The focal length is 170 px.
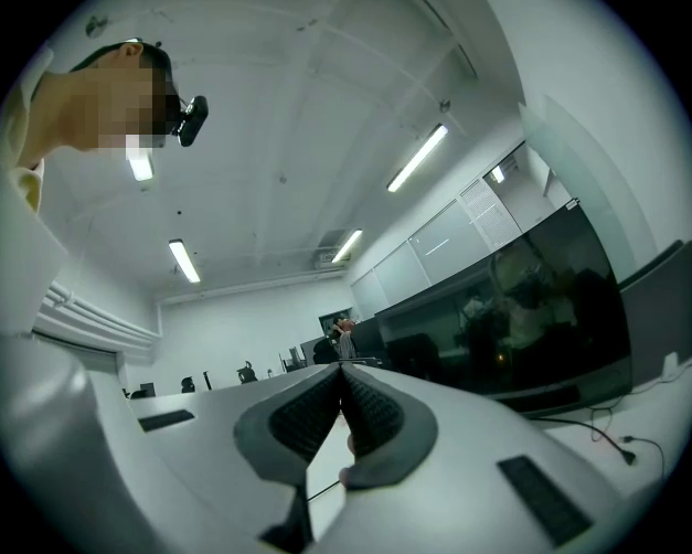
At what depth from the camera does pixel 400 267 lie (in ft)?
11.062

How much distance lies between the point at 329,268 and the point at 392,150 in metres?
3.177

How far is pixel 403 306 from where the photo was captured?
0.472 metres

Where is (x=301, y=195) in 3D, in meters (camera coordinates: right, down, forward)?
(-0.771, -1.435, 2.706)

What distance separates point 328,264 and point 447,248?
2.882m

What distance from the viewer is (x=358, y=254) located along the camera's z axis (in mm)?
4337

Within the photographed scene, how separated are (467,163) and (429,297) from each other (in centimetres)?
287.4

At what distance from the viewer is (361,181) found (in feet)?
9.579

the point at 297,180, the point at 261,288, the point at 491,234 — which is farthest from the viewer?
the point at 261,288

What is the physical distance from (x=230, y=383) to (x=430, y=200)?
16.892 ft

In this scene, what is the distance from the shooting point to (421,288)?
9.929ft

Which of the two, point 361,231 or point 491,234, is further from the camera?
point 361,231

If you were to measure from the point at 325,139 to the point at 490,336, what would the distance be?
8.887ft

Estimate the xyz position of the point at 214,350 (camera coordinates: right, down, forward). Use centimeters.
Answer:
(-269.5, 150.4, 268.5)

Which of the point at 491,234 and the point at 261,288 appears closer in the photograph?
the point at 491,234

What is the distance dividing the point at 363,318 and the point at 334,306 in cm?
87.6

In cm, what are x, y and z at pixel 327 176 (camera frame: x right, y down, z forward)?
(-31.0, -171.7, 256.1)

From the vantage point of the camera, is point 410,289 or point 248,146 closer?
point 248,146

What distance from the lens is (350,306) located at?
4768 millimetres

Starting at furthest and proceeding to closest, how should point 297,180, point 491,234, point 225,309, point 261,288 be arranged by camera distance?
point 261,288
point 225,309
point 297,180
point 491,234

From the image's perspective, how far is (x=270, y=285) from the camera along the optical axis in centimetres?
370.8

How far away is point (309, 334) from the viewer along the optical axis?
12.621 ft

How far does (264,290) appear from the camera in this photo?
147.24 inches
